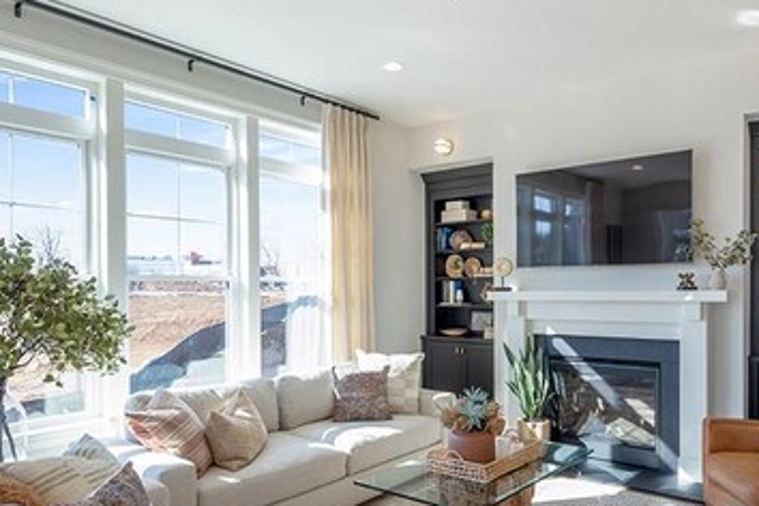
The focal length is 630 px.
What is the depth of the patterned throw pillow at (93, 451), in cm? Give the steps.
Endpoints: (62, 453), (118, 462)
Actual size ~ 20.7 cm
Size in pixels = sqrt((118 - 62)**2 + (462 - 453)**2) = 57 px
Distance = focal length * actual size / size in pixels = 630 * 20.7 / 57 = 228.8 cm
